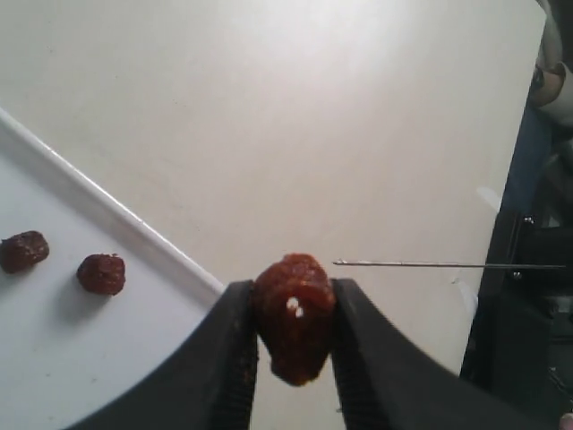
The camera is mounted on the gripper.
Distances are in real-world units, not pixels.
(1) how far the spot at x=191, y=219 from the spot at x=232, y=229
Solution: 1.3 inches
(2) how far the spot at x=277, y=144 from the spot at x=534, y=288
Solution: 13.0 inches
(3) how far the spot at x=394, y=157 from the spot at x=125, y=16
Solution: 10.9 inches
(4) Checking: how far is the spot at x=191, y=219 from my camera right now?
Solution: 12.7 inches
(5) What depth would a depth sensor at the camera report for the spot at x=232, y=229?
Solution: 13.3 inches
